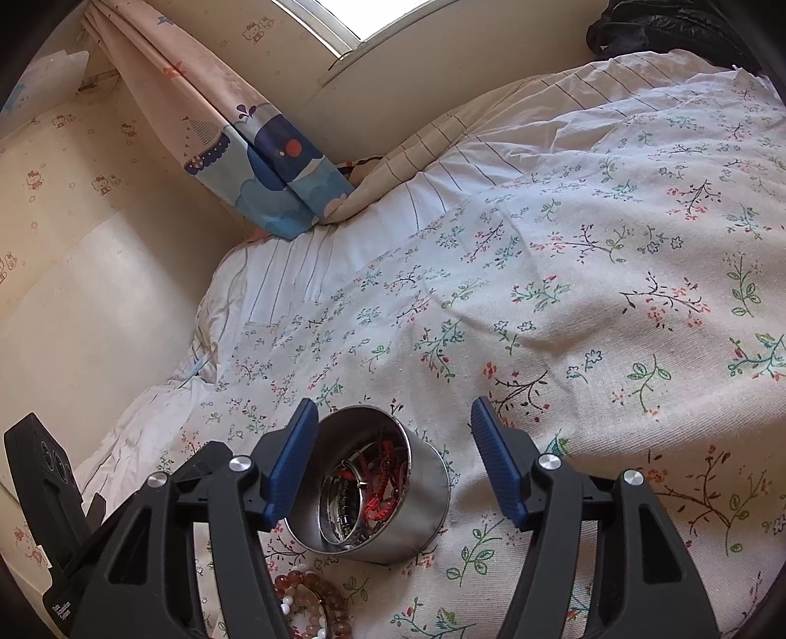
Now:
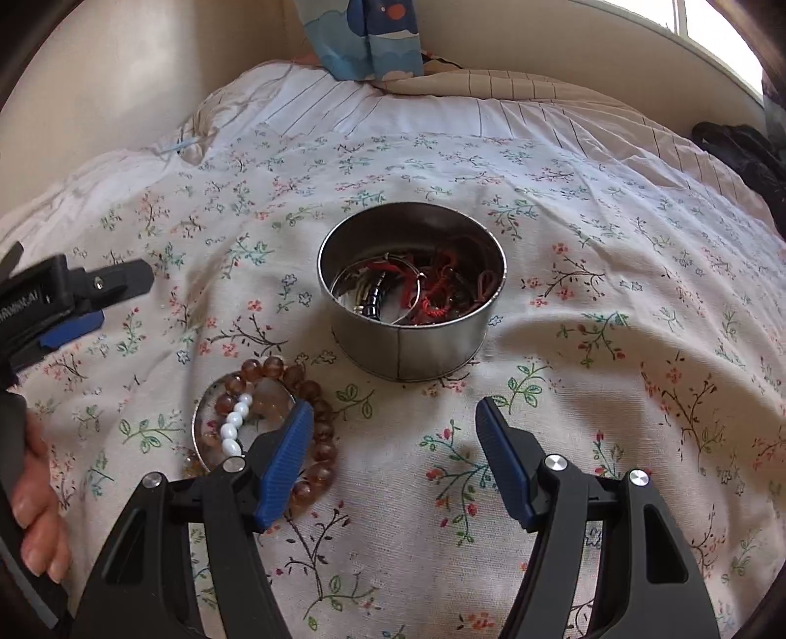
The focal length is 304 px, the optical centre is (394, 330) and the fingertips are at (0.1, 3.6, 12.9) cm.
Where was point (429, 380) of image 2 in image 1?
[408, 558]
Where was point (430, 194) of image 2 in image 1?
[372, 363]
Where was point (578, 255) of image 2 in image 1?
[509, 370]
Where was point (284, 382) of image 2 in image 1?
[306, 585]
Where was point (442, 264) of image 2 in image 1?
[382, 456]
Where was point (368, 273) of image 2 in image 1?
[339, 480]
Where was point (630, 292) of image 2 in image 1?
[578, 385]
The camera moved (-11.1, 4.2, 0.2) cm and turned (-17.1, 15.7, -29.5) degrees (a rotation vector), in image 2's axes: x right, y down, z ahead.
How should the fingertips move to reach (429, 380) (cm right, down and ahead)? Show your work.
In image 1: (408, 558)
Lens distortion: too large to triangulate
Depth by eye ≈ 16.0 cm
Right of the camera = (x - centre x) × depth / focal length = (429 - 394) × 16.0 / 304 = 1.8 cm
Down from the camera = (y - centre y) × depth / focal length = (380 - 330) × 16.0 / 304 = 2.6 cm
From the fingertips = (right, down, depth) - fingertips = (1.8, 2.6, 16.0) - (0.1, 3.6, 12.9) = (1.7, -1.0, 3.1) cm
Between the fingers? no
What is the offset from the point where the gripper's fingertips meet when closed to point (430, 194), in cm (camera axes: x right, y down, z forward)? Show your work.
In image 1: (372, 363)
Lens distortion: small
Without the rotation = (372, 363) rotated by (17.1, -15.7, 29.5) degrees = (296, 235)
Shift in x = 296 - 430 = -134 px
Pixels from centre = 296 - 394 = -98 px
Depth = (focal length × move right - pixels from centre × move ahead) / shift = (304 × (-11.1) - (-98) × 0.2) / (-134) = (-3374.4 - (-19.6)) / (-134) = -3354.8 / (-134) = 25.0 cm
Right of the camera ≈ 3.2 cm
Down from the camera ≈ -12.1 cm
From the fingertips = (right, down, depth) - fingertips = (3.2, -12.1, 25.0) - (0.1, 3.6, 12.9) = (3.1, -15.7, 12.1) cm
Between the fingers? no
